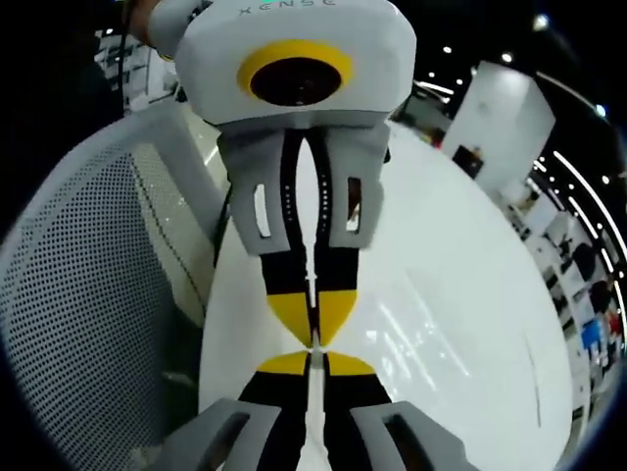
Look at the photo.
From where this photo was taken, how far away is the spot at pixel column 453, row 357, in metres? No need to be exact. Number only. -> 0.19
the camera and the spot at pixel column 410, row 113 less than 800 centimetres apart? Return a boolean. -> true
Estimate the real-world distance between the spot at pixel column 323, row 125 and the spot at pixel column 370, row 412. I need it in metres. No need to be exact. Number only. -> 0.11
